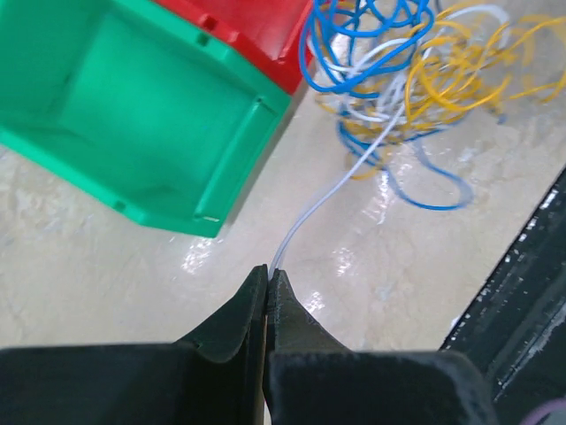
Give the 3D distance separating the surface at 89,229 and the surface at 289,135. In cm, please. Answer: 19.2 centimetres.
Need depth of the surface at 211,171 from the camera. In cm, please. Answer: 28.2 centimetres.
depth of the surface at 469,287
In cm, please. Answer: 29.2 centimetres.
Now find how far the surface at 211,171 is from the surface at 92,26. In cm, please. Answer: 14.4 centimetres.
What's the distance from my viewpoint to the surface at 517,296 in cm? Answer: 28.8 centimetres.
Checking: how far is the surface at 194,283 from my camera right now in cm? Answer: 30.2 centimetres.
